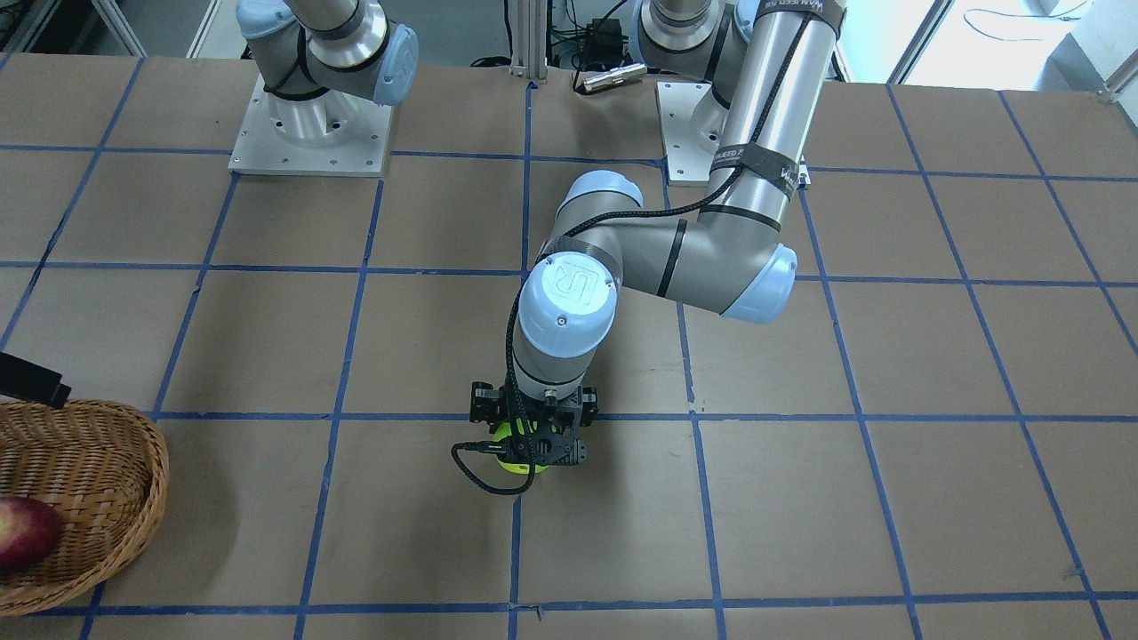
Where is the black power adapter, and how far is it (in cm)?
(602, 39), 223.8 cm
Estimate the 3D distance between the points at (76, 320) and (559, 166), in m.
0.770
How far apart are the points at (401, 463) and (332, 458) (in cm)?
8.9
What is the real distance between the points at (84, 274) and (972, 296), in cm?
137.9
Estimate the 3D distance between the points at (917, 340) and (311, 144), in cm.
103.2
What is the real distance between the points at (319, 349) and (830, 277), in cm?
79.2
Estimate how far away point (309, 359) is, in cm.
88.0
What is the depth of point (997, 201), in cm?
109.3
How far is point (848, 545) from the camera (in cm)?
78.9
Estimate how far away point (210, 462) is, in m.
0.803
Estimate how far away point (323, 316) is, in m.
0.915
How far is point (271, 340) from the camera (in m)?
0.897
